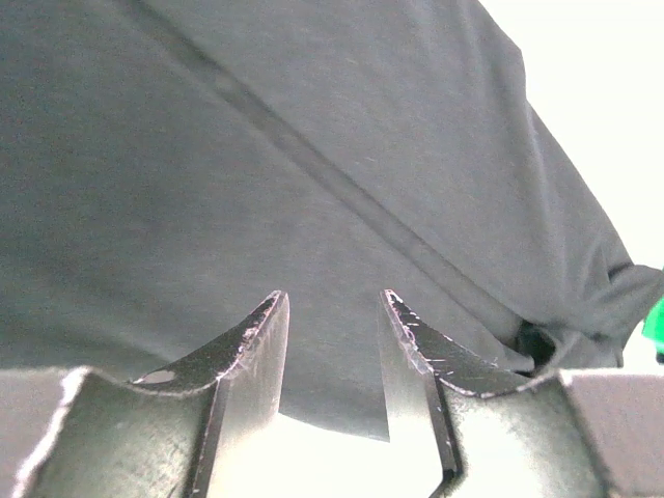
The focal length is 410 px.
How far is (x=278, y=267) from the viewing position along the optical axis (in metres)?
0.188

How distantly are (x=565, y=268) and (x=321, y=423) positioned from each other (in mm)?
264

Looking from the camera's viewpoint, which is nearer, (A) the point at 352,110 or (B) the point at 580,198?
(A) the point at 352,110

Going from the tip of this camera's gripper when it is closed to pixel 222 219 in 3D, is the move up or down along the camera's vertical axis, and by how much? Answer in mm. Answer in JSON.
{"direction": "up", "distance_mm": 31}

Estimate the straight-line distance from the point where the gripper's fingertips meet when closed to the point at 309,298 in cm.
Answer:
5.4

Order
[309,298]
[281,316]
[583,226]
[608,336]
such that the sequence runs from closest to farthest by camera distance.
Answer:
[281,316] < [309,298] < [583,226] < [608,336]

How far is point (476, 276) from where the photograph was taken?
280 millimetres

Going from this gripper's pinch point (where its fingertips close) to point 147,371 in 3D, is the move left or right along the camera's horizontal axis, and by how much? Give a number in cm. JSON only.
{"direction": "left", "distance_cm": 7.4}

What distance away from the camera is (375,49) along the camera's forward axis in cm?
18.6

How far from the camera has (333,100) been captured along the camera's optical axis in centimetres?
18.2

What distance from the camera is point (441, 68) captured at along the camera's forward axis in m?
0.210

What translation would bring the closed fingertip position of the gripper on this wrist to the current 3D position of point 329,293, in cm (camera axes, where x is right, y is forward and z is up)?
(-0.1, 5.9, -0.4)

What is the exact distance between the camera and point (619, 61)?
1.148 ft

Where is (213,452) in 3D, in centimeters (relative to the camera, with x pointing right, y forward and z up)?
(-1.8, 6.0, -3.0)

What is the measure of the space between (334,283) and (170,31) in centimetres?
13.0

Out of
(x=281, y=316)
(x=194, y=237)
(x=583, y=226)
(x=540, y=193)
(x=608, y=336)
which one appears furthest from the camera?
(x=608, y=336)

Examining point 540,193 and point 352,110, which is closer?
point 352,110

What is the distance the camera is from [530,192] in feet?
0.945

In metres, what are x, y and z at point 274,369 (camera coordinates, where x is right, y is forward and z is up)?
(-0.017, 0.115, -0.034)

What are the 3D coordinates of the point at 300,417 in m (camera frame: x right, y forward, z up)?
(-0.018, 0.220, -0.090)

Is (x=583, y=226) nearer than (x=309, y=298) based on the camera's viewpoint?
No

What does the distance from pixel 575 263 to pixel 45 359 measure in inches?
15.62

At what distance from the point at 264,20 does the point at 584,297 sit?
15.55 inches

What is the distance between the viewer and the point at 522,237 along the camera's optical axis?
30.0cm

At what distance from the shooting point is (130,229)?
5.76 inches

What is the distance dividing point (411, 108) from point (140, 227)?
0.465 ft

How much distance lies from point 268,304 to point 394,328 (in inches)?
1.69
